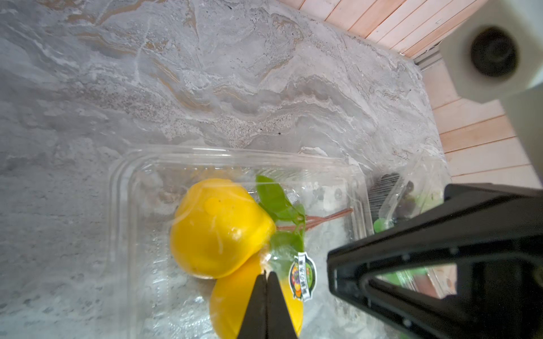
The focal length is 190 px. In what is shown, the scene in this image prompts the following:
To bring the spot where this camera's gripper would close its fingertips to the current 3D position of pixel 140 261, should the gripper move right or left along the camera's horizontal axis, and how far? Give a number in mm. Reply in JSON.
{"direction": "left", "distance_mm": 85}

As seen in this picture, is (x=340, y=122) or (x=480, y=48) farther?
(x=340, y=122)

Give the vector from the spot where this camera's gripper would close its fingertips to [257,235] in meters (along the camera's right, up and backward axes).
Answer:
(-0.006, 0.016, -0.019)

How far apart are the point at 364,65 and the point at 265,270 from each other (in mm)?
376

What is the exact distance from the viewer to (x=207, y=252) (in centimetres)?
10.3

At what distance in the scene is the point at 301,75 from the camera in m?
0.249

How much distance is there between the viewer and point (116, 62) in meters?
0.142

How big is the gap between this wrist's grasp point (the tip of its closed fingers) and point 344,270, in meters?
0.038

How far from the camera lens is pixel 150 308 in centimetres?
12.5

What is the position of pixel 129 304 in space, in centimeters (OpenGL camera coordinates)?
(-8.6, -7.8, -12.0)

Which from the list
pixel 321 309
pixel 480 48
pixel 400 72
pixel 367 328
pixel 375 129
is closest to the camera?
pixel 480 48

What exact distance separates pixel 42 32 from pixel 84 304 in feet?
0.535

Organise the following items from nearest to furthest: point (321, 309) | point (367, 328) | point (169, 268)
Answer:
1. point (169, 268)
2. point (321, 309)
3. point (367, 328)

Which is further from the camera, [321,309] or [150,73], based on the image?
[321,309]

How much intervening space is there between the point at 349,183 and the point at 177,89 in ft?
0.749

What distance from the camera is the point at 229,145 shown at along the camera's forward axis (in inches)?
6.96

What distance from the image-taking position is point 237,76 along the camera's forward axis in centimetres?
19.6

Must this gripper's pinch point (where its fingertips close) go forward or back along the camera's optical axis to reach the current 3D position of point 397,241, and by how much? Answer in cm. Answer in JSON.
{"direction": "back", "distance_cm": 1.7}

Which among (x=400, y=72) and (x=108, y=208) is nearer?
(x=108, y=208)

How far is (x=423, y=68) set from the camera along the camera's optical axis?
0.552 meters

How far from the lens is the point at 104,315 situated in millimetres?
113

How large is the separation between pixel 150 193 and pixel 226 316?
9.2 cm

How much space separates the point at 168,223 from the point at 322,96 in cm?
23.7

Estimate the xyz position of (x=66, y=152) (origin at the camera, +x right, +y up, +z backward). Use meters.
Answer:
(-0.125, 0.012, -0.118)

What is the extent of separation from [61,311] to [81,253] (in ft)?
0.093

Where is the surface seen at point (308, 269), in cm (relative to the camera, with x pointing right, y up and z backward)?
(2.8, -6.0, -12.6)

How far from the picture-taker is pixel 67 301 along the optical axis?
0.107 metres
